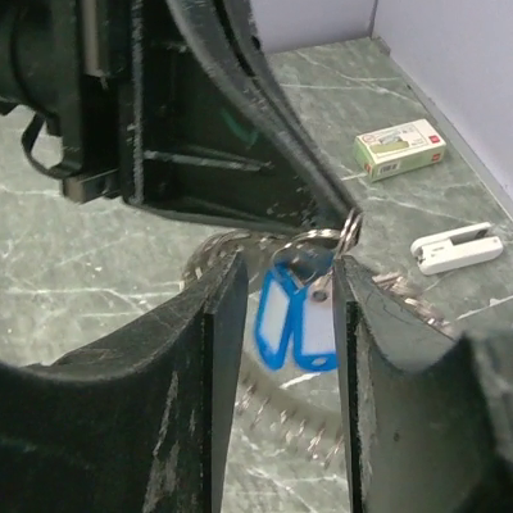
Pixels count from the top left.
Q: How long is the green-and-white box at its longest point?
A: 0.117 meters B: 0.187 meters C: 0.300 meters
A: A
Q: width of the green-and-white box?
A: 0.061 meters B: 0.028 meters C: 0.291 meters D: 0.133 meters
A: A
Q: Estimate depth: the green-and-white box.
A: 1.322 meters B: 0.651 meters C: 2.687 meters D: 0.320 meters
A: B
